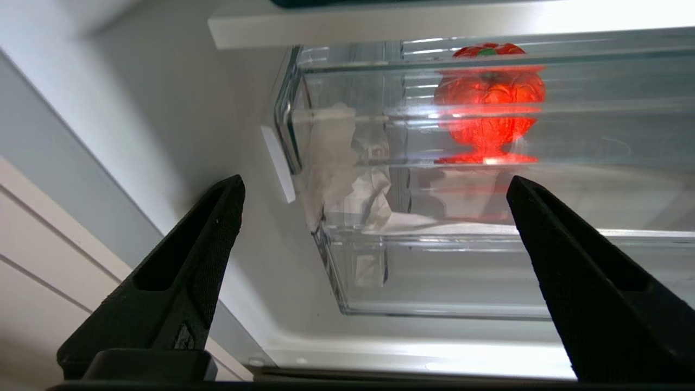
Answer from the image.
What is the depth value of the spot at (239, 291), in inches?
8 in
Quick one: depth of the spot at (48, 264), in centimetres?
20 cm
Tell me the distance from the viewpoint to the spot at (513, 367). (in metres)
0.22 m
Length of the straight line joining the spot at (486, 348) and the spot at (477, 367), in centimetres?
2 cm
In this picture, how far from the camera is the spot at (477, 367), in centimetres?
22 cm
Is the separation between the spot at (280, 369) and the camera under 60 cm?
yes
